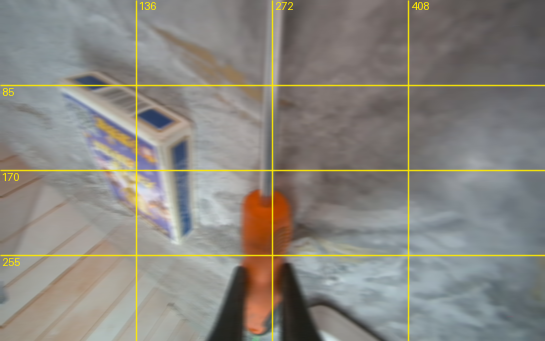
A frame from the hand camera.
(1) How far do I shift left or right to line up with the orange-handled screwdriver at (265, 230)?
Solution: 0.3 cm to the right.
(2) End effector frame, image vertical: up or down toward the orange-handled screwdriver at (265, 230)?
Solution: Up.
